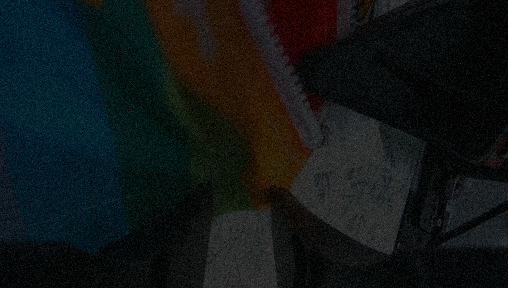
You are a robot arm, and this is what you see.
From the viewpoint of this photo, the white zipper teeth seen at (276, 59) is 11.1 cm away.
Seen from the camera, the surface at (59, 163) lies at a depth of 10.9 cm.
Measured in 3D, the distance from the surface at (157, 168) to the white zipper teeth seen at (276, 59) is 6.8 cm.
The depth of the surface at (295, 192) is 20.8 cm.
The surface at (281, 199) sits 12.1 cm from the camera.
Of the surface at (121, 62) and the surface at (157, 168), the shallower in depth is the surface at (121, 62).
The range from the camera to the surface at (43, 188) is 10.8 cm.
